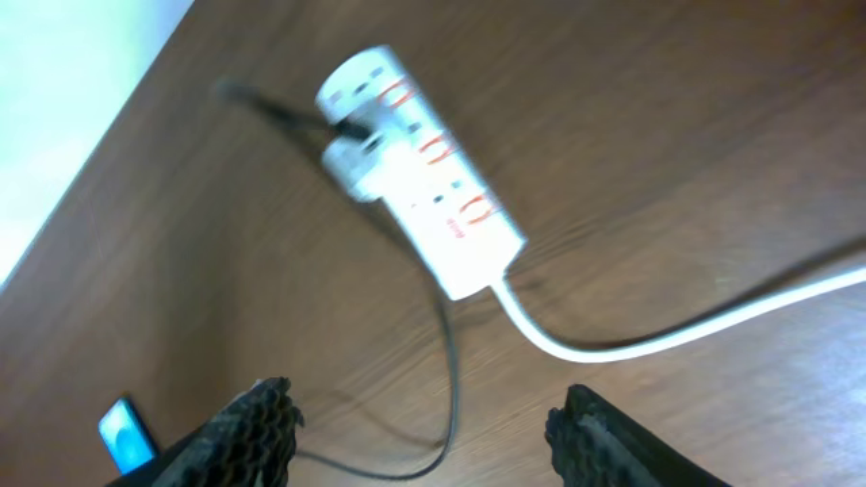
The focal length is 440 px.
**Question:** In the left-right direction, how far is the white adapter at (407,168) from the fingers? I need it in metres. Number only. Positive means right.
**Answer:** -0.02

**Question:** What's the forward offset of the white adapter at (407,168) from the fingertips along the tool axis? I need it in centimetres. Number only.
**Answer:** 25

